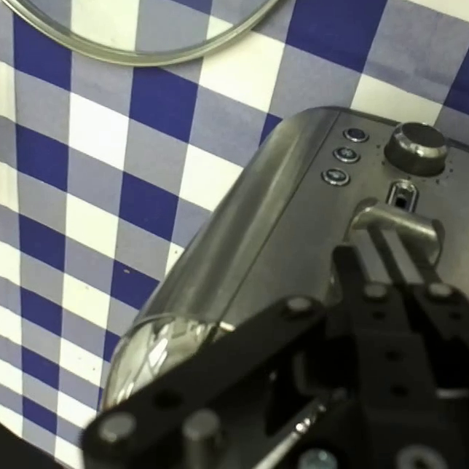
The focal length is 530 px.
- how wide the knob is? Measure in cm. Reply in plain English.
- 2.6 cm, roughly.
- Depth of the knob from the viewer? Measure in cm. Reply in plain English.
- That's 22.8 cm.
